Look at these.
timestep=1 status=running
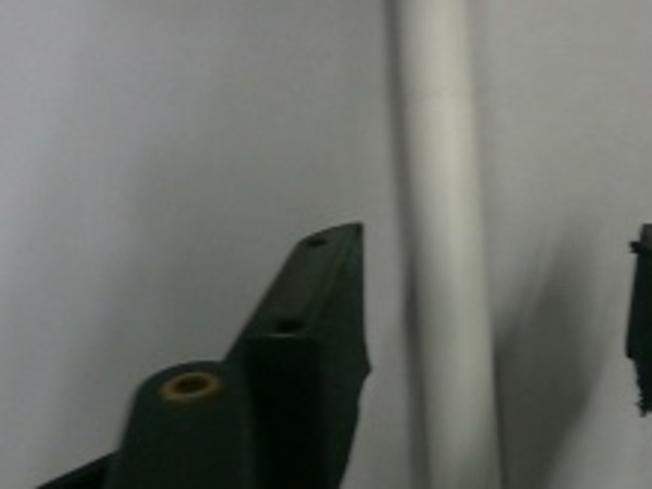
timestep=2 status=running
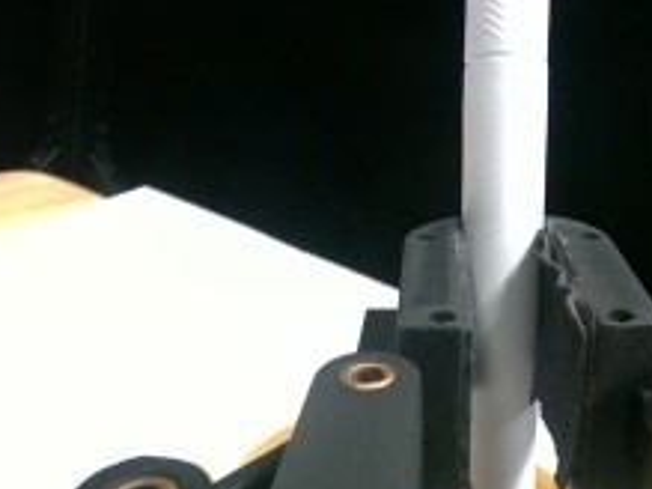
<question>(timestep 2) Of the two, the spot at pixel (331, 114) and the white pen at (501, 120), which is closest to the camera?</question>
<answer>Going with the white pen at (501, 120).</answer>
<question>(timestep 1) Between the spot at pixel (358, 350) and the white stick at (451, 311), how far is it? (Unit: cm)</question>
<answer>~2.4 centimeters</answer>
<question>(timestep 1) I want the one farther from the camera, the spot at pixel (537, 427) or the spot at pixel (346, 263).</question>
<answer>The spot at pixel (537, 427) is deeper.</answer>
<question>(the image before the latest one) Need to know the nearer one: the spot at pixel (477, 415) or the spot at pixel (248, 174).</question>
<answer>Should be the spot at pixel (477, 415).</answer>
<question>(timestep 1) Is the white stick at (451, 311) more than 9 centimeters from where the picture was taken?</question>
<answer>Yes.</answer>
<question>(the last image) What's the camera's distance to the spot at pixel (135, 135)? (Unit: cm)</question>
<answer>About 135.2 centimeters.</answer>
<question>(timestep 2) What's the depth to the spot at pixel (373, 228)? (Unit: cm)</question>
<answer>Around 110.4 centimeters.</answer>
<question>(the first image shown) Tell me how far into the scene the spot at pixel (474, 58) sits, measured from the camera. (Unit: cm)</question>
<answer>Looks like 12.3 centimeters.</answer>
